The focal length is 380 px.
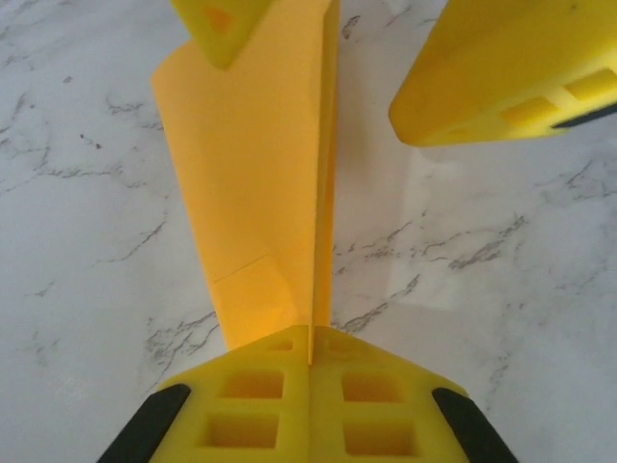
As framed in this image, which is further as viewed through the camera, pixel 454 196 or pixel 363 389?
pixel 454 196

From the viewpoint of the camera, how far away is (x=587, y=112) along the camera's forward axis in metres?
0.080

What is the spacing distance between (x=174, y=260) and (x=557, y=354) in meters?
0.119

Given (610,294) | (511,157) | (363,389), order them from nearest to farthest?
(363,389)
(610,294)
(511,157)

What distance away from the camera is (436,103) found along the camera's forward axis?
0.092 m

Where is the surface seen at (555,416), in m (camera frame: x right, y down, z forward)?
(0.065, 0.049, 0.098)

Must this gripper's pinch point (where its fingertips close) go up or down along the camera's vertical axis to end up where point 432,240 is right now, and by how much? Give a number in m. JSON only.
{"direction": "up", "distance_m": 0.026}

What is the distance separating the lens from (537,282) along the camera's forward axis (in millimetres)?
111

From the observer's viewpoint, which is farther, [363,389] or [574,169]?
[574,169]

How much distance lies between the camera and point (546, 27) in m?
0.072

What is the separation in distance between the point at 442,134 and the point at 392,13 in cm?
10.0

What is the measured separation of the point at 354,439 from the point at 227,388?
0.077 feet

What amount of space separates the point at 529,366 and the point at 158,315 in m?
0.111

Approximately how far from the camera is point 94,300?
0.125 m

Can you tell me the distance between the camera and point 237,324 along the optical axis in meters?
0.115

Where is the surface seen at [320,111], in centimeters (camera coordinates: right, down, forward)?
(0.5, -4.4, 14.0)

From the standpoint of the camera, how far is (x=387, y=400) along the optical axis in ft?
0.225

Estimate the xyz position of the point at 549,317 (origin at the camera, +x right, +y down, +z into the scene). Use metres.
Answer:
(0.069, 0.025, 0.107)

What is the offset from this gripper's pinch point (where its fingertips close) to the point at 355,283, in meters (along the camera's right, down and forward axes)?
(0.014, -0.013, 0.022)

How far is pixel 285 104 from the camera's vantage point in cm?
14.3

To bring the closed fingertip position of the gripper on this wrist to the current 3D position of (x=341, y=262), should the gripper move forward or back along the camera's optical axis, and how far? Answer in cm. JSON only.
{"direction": "forward", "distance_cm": 2.5}

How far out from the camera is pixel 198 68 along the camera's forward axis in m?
0.158

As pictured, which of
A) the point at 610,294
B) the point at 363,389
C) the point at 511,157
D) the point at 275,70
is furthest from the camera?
the point at 275,70

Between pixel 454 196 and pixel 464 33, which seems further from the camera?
pixel 454 196

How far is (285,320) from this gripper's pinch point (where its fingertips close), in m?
0.018

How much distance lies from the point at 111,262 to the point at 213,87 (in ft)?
0.260

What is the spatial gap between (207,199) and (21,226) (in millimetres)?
73
